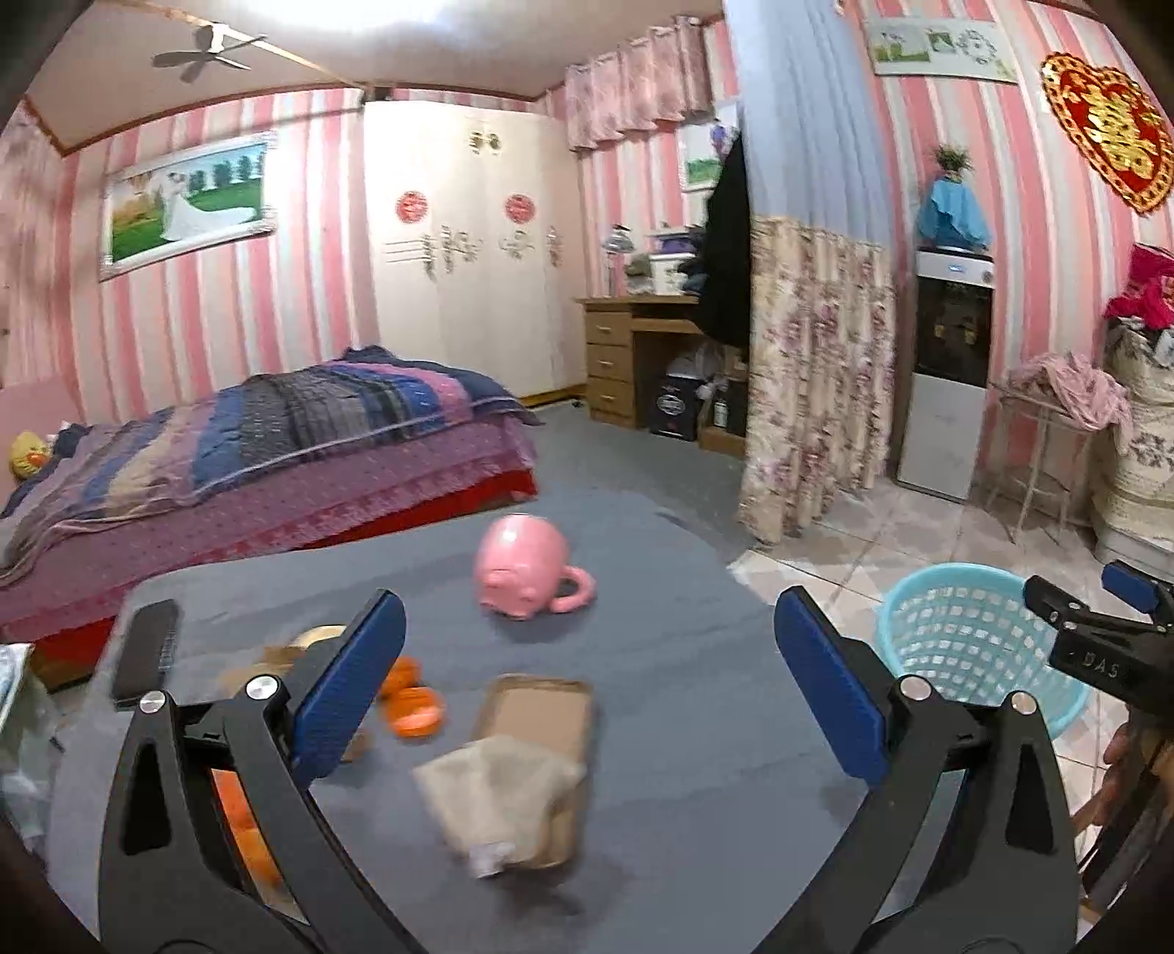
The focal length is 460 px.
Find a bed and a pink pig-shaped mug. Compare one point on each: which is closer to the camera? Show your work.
Bed: at (257, 455), depth ≈ 96.1 cm
Pink pig-shaped mug: at (525, 566), depth ≈ 37.1 cm
Compare the depths: 37.1 < 96.1
Answer: pink pig-shaped mug
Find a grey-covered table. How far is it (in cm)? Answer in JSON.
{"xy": [698, 734], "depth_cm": 25.8}
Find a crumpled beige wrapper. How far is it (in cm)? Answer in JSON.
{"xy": [500, 797], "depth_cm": 19.8}
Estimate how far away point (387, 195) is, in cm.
210.9
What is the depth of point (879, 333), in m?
1.306
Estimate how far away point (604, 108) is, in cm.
238.9
